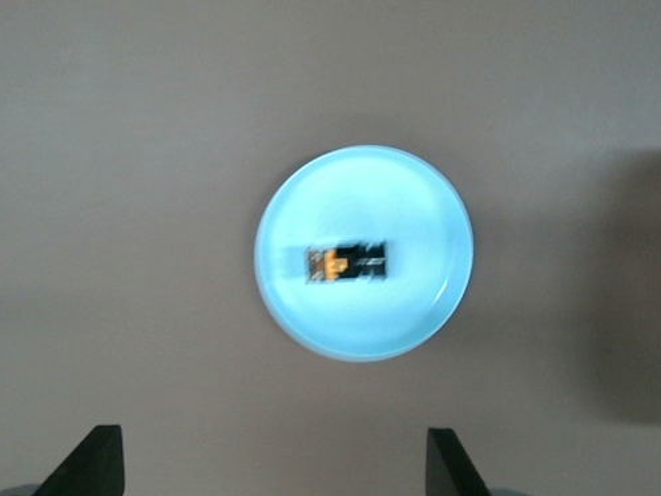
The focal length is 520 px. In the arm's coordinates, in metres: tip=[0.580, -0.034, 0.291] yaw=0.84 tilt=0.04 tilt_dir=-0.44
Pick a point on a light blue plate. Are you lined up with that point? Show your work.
Light blue plate: at (358, 194)
Going straight down, the gripper lands at: (292, 289)
Gap right in the image ≈ 0.058 m
Gap up in the image ≈ 0.083 m
Image right, in the arm's axes = (cos(yaw), sin(yaw)) = (cos(0.84), sin(0.84)) = (0.667, 0.745)
Image up, in the arm's axes = (-sin(yaw), cos(yaw)) = (-0.745, 0.667)
Move = gap right * image right + gap up * image up = 0.058 * (0.667, 0.745) + 0.083 * (-0.745, 0.667) = (-0.023, 0.099) m
Target = tip + move = (0.580, -0.034) + (-0.023, 0.099) = (0.557, 0.065) m
Length of the move = sqrt((-0.023)^2 + 0.099^2) = 0.102 m
Lined up (within 0.02 m)? 0.102 >= 0.02, so no
